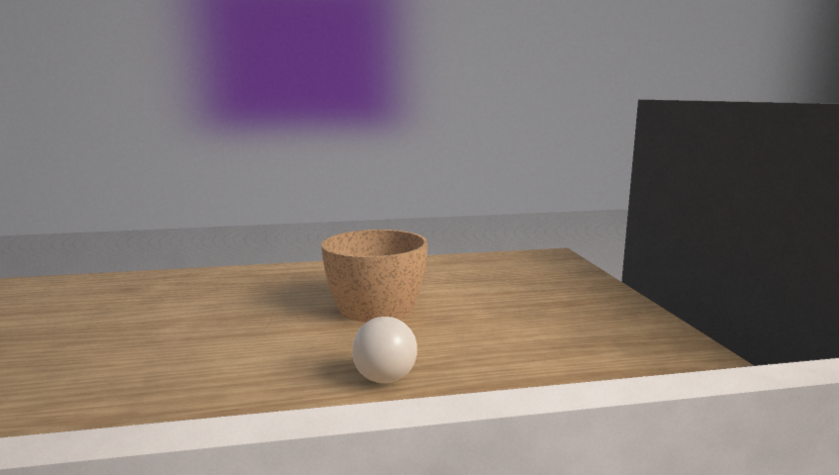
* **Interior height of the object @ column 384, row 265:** 9 centimetres
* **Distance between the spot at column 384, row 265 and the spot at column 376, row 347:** 16 centimetres
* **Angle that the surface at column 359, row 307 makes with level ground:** 72 deg
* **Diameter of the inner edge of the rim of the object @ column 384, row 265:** 13 centimetres
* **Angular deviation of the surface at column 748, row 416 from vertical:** 0 deg
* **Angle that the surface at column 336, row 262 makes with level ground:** 86 deg
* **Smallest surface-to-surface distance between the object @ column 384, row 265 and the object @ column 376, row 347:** 10 centimetres
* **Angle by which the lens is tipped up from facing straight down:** 75 deg
